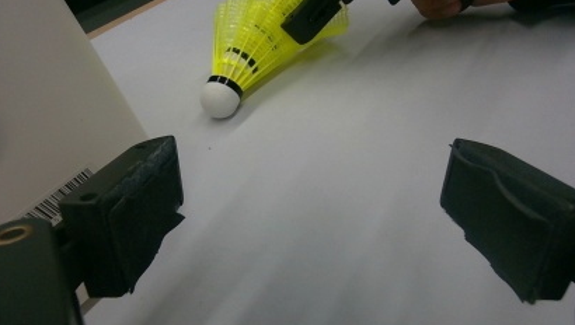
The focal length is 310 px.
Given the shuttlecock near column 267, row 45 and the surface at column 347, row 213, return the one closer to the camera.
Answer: the surface at column 347, row 213
